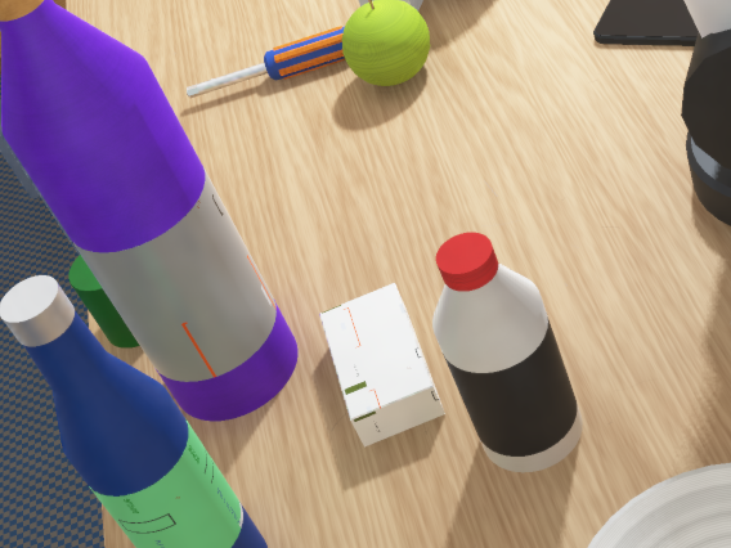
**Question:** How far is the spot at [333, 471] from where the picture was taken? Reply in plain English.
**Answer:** The z-distance from the camera to the spot at [333, 471] is 811 mm.

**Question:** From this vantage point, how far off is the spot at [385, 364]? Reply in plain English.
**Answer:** The photo places the spot at [385, 364] at a depth of 821 mm.

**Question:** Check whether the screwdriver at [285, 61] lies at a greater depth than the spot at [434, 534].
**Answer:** Yes.

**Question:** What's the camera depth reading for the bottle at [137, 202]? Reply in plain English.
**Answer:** In camera coordinates, the bottle at [137, 202] has a depth of 751 mm.

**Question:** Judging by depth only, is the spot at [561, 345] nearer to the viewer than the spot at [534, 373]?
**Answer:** No.

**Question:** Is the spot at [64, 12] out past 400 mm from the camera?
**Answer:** Yes.

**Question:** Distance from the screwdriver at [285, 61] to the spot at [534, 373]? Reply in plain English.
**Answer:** distance from the spot at [534, 373] to the screwdriver at [285, 61] is roughly 487 mm

